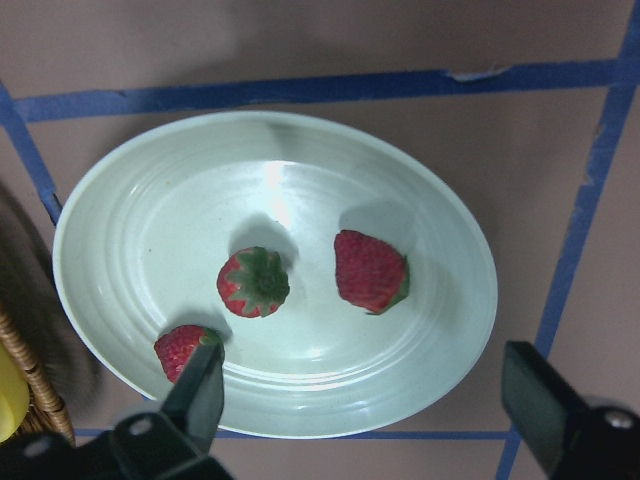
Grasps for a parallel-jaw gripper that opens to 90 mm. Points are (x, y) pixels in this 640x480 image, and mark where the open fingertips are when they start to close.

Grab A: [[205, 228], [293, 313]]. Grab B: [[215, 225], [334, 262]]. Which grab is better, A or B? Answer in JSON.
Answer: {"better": "A", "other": "slips"}

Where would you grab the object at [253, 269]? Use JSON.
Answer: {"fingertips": [[198, 255], [314, 283]]}

